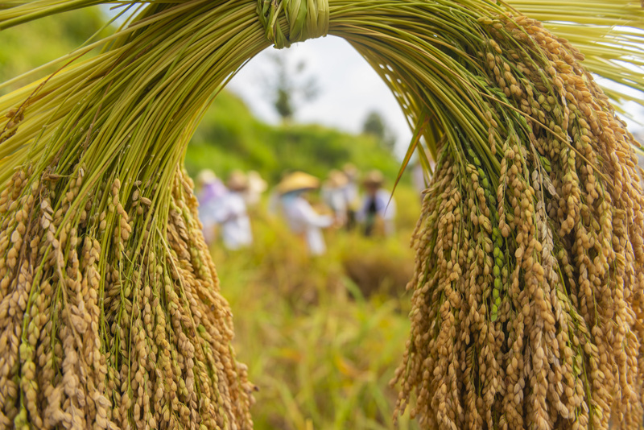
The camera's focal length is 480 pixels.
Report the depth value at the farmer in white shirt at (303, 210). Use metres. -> 4.60 m
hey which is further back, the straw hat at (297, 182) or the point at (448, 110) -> The straw hat at (297, 182)
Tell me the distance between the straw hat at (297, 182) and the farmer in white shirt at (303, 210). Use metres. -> 0.31 m
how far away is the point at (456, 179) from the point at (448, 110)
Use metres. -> 0.21 m
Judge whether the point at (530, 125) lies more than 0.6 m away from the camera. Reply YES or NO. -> YES
